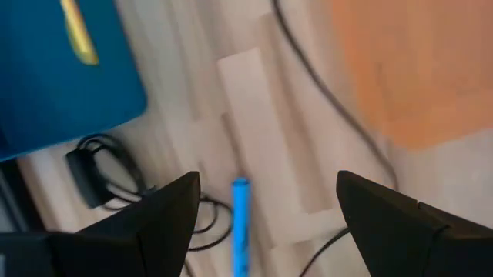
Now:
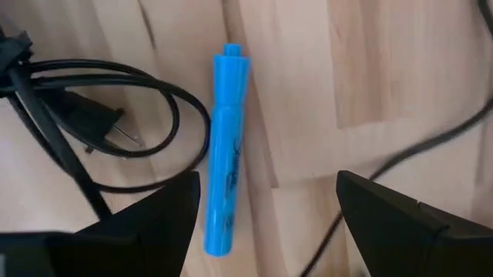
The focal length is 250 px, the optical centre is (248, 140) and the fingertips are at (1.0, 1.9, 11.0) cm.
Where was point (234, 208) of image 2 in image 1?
[248, 261]
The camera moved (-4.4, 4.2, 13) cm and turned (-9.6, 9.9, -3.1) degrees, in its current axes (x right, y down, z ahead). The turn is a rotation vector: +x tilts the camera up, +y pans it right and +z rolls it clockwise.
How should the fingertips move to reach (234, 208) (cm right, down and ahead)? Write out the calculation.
Same point in image 1: (248, 261)
Lens distortion: small
With the camera's turn undone = (248, 261) rotated by (9.6, -9.9, 3.1) degrees = (200, 213)
Parallax in x = 200 - 234 = -34 px
Pixels from centre = 200 - 248 = -48 px
Depth = (focal length · move right - pixels from centre · move ahead) / parallax = (250 · (-4.4) - (-48) · 13) / (-34) = (-1100 - (-624)) / (-34) = -476 / (-34) = 14.0 cm
Right of the camera = (x - centre x) · depth / focal length = (234 - 248) · 14.0 / 250 = -0.8 cm
Down from the camera = (y - centre y) · depth / focal length = (208 - 140) · 14.0 / 250 = 3.8 cm
Offset = (right, down, depth) - fingertips = (-0.8, 3.8, 14.0) - (1.0, 1.9, 11.0) = (-1.8, 1.9, 3.0) cm
Between the fingers? no
